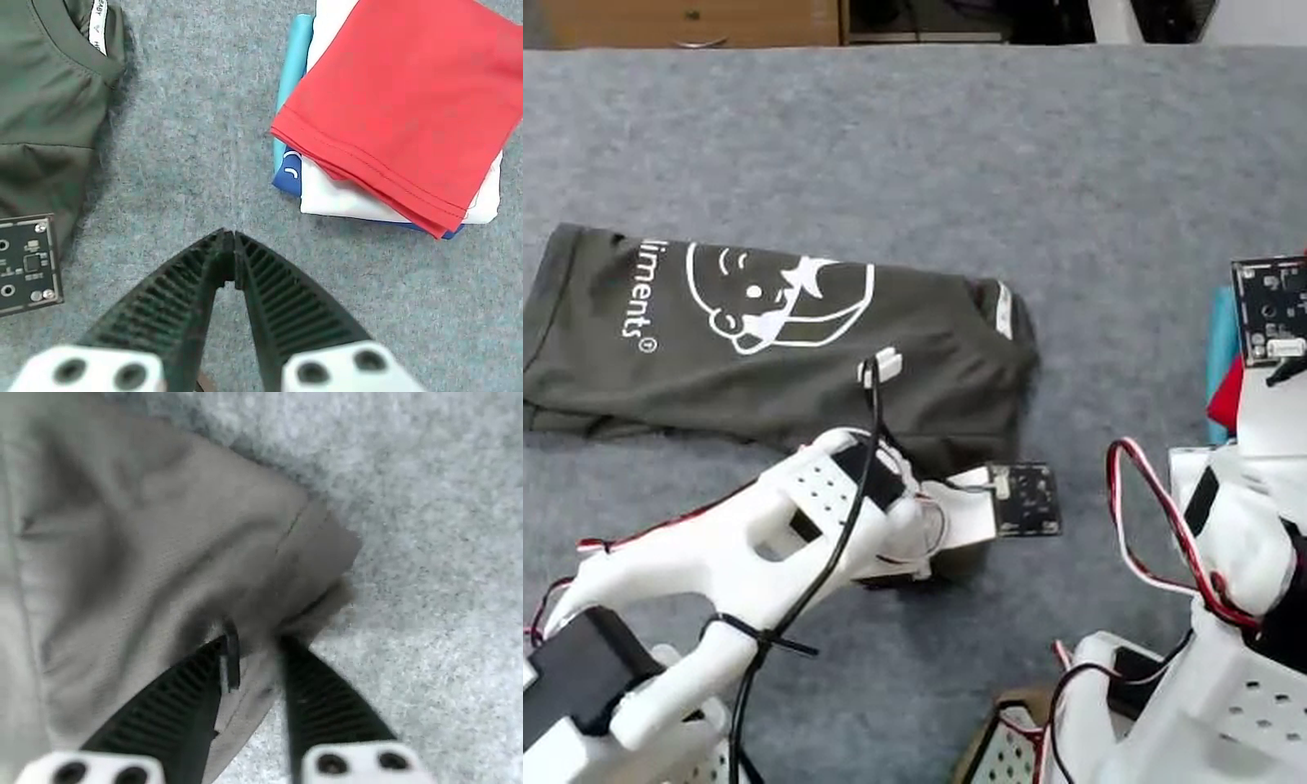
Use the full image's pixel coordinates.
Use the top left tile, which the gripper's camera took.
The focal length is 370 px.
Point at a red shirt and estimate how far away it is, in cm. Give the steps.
Position in the image: (408, 105)
Endpoints: (329, 46), (502, 145)
Span in the image = √((502 − 329)² + (145 − 46)²) = 199 px
Actual span ≈ 14.0 cm
Distance from the camera = focal length × actual span ÷ span in the image = 370 × 14.0 ÷ 199 = 26.0 cm
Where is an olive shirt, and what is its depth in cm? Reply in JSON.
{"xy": [50, 97], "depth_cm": 25.9}
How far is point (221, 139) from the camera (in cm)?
30.1
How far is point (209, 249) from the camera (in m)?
0.12
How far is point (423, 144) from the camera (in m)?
0.26
